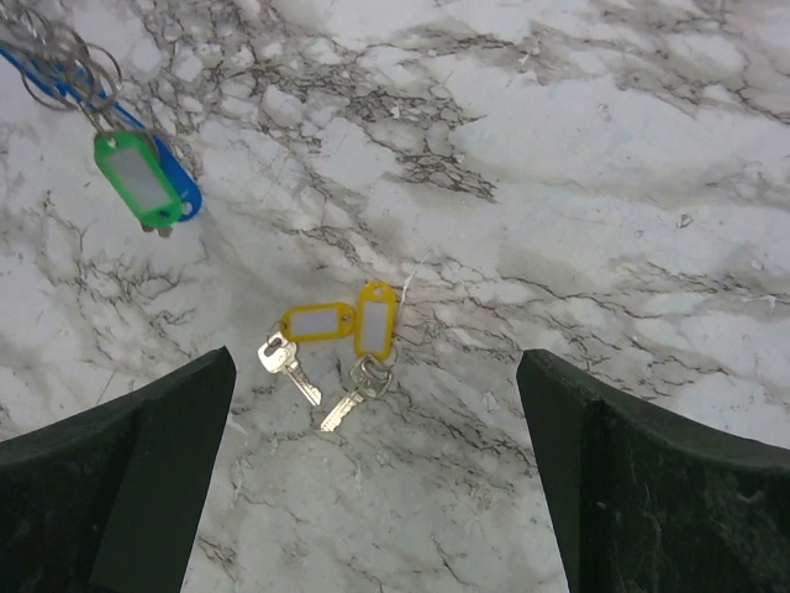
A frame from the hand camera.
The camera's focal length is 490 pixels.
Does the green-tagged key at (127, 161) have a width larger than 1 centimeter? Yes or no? Yes
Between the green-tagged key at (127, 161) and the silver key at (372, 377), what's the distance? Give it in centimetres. I'd say 16.5 centimeters.
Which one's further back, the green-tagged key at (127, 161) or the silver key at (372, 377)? The farther one is the silver key.
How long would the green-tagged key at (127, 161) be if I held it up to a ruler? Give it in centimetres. I'd say 5.0 centimeters.
